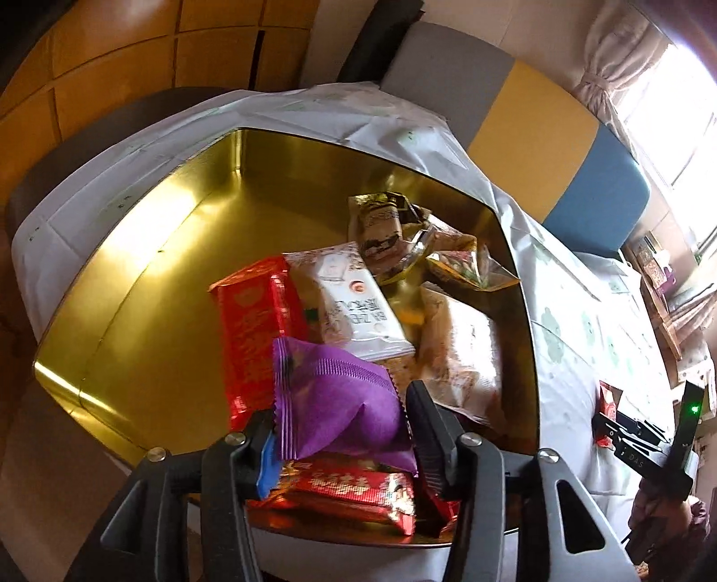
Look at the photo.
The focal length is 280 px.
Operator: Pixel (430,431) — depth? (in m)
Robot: Around 0.078m.
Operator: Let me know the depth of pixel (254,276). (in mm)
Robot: Around 157mm.
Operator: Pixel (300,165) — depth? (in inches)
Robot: Around 9.5in.
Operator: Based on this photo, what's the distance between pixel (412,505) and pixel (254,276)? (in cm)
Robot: Around 15.5cm.
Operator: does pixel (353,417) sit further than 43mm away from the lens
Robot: Yes.
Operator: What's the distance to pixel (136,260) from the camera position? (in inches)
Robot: Around 5.9in.
